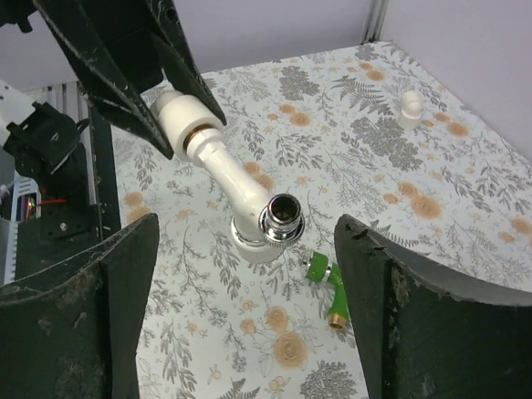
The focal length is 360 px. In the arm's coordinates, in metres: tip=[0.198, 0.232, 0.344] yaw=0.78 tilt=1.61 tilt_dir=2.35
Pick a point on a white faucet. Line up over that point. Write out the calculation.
White faucet: pixel (230, 173)
Going straight down, the gripper lands at: (245, 392)
Gap right in the picture ≈ -0.009 m
Gap up in the picture ≈ 0.058 m
Picture right, in the arm's axes = (cos(yaw), sin(yaw)) = (cos(0.78), sin(0.78)) = (0.711, 0.703)
Picture up, in the arm's axes = (-sin(yaw), cos(yaw)) = (-0.703, 0.711)
Move = gap right × picture right + gap up × picture up = -0.009 × (0.711, 0.703) + 0.058 × (-0.703, 0.711) = (-0.047, 0.035) m
New position = tip + move = (0.198, 0.232) + (-0.047, 0.035) = (0.151, 0.267) m
Length of the move = √((-0.047)² + 0.035²) = 0.059 m
Lined up already (within 0.02 m)? 0.059 ≥ 0.02, so no
